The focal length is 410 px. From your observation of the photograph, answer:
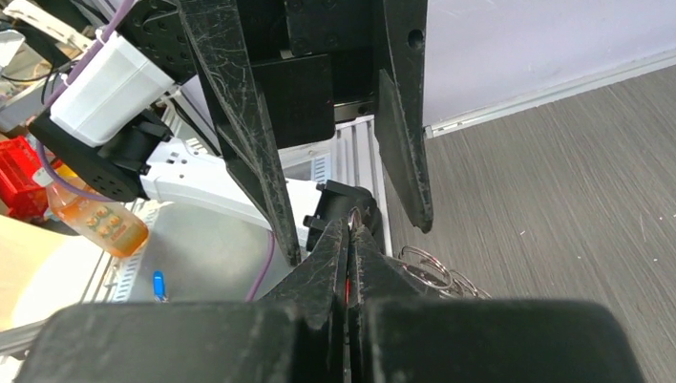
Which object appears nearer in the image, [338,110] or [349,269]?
[349,269]

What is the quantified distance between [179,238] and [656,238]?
715 millimetres

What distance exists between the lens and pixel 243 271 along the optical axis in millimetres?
648

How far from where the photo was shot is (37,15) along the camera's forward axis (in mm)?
1079

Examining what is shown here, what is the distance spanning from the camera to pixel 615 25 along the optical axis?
624 millimetres

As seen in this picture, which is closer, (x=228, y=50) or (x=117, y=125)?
(x=228, y=50)

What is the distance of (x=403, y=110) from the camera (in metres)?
0.17

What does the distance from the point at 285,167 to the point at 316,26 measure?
1.954 ft

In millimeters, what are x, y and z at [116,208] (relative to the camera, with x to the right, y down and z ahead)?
(-385, 30, 736)

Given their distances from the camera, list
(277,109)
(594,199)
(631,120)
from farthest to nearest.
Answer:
(631,120), (594,199), (277,109)

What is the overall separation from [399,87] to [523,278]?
385 millimetres

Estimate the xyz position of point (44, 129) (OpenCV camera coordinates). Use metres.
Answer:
(-0.285, -0.060, 0.410)

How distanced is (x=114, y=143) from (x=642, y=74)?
2.353 ft

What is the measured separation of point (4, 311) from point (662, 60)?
74.74 inches

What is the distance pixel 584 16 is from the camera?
616 millimetres

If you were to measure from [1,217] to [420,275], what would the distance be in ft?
5.36

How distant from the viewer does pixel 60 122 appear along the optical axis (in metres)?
0.40

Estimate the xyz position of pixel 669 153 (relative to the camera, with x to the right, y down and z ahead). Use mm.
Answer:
(417, -48, 493)

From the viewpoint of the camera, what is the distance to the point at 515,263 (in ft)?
1.59

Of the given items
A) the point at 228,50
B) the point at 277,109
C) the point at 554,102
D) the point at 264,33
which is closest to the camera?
the point at 228,50

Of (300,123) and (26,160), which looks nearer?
(300,123)

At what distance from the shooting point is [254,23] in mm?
179

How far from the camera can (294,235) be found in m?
0.16
